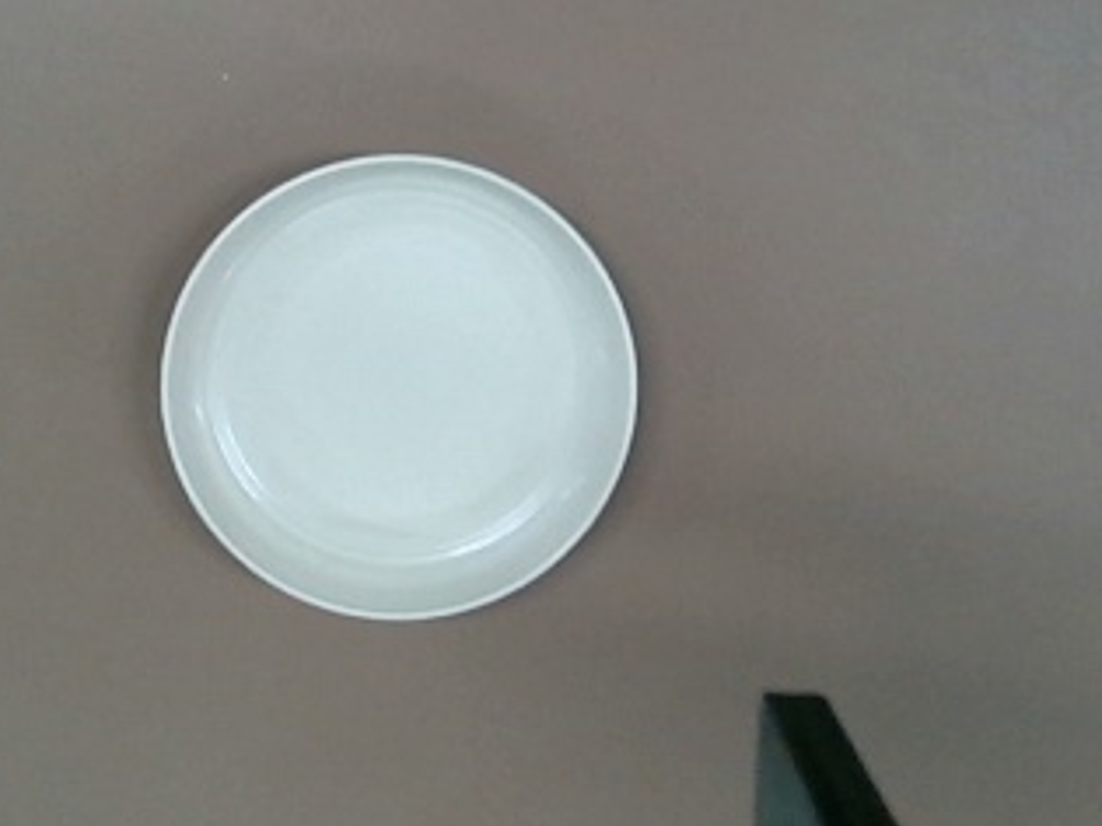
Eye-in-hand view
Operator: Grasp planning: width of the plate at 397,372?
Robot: 19.9 centimeters
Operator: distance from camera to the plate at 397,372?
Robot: 58.5 centimeters
